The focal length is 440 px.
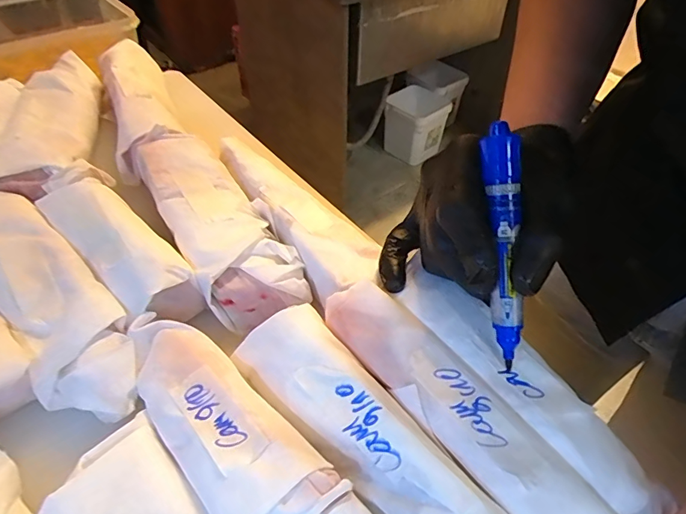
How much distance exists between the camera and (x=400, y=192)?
1788mm

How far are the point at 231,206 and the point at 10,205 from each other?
0.519 ft

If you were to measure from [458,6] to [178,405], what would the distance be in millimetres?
1548

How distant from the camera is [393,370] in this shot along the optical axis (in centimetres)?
23.8

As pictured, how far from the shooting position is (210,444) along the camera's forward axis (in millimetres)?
213

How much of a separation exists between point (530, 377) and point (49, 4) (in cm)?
73.5

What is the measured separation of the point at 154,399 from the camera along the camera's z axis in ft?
0.790

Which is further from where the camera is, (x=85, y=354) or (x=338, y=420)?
(x=85, y=354)

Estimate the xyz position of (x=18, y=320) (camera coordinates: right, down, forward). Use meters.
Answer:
(-0.192, 0.038, 0.272)

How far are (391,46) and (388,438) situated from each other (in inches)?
53.24

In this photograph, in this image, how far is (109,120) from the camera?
1.559ft

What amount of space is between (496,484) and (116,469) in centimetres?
18.1

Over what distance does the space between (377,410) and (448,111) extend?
186.8 cm

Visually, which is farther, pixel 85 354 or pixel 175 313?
pixel 175 313

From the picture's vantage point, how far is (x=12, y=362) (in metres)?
0.244

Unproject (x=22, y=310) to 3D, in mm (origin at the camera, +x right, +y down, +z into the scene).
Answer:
(-189, 32, 271)

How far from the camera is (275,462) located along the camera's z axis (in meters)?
0.201

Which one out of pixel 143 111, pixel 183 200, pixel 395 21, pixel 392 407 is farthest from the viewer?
pixel 395 21

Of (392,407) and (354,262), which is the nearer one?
(392,407)

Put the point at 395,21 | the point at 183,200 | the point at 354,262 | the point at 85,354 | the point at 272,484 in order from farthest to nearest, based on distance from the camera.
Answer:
the point at 395,21, the point at 183,200, the point at 354,262, the point at 85,354, the point at 272,484

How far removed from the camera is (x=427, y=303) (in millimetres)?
268

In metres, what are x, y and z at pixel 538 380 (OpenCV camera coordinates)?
(0.107, 0.068, 0.239)

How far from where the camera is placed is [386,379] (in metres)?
0.238
